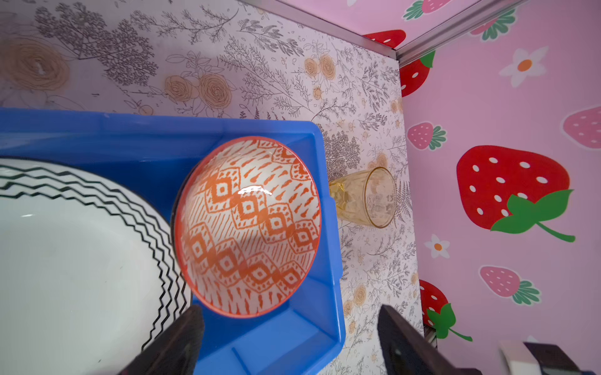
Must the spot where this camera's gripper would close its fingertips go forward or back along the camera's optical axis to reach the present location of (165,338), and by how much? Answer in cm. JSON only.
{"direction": "back", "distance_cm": 2.2}

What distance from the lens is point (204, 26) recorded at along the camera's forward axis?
254mm

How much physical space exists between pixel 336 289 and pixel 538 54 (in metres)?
0.55

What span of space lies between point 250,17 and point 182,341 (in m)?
0.35

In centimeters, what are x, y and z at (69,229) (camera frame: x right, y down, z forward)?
(-17.7, 2.4, 16.6)

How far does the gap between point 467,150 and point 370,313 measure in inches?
16.29

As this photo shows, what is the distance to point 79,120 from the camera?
11.9cm

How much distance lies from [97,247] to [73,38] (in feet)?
0.58

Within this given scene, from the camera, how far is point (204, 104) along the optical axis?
252 millimetres

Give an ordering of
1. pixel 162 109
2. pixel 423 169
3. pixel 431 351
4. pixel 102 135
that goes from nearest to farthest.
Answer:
pixel 431 351
pixel 102 135
pixel 162 109
pixel 423 169

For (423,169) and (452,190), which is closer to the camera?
(452,190)

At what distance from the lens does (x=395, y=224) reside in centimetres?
50.0

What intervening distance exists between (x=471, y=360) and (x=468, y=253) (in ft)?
0.91

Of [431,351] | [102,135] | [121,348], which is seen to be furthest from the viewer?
[121,348]

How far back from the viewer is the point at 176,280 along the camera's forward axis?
0.19 meters

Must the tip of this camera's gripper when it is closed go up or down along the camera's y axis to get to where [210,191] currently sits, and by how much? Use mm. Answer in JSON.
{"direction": "up", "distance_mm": 54}

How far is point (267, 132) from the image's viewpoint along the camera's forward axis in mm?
194

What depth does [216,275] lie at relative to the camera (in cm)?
16.1

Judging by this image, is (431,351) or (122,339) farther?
(122,339)

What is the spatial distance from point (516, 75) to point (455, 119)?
112mm

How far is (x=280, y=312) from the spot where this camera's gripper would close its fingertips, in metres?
0.23

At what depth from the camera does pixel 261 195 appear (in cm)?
20.2

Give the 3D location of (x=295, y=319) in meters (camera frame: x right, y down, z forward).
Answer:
(0.005, 0.158, 0.288)

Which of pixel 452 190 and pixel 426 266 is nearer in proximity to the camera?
pixel 452 190

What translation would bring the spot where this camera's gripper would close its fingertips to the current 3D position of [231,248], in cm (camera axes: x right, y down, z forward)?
(-5.2, -0.8, 9.0)

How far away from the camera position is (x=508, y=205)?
0.45m

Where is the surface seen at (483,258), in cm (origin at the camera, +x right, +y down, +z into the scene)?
(45.4, 13.6, 49.6)
